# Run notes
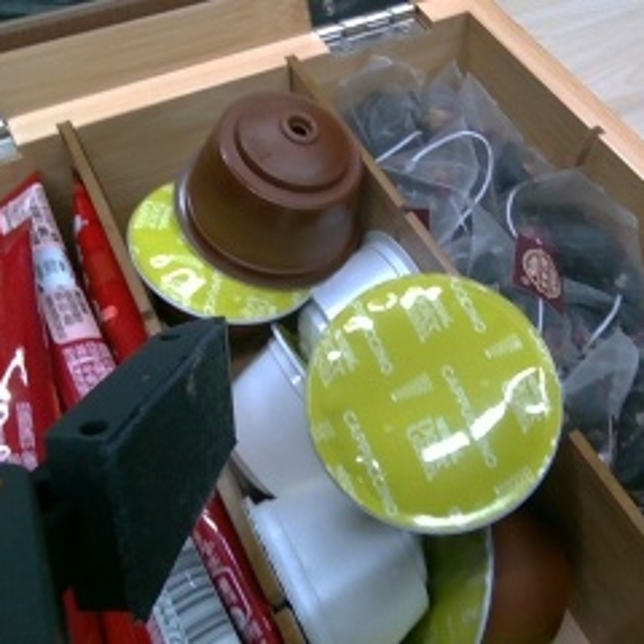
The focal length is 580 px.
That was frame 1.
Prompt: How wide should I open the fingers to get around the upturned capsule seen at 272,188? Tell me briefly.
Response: Just about 46 mm.

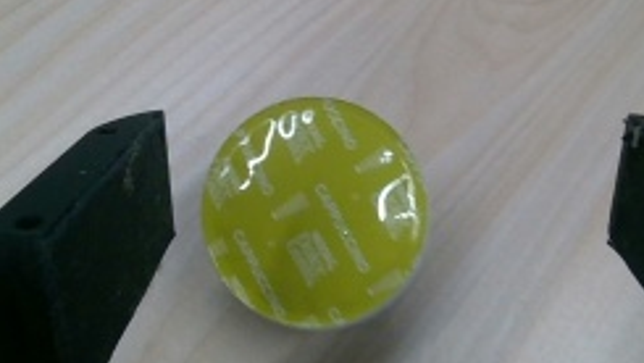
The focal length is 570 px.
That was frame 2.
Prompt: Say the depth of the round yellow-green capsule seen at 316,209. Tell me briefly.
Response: Around 131 mm.

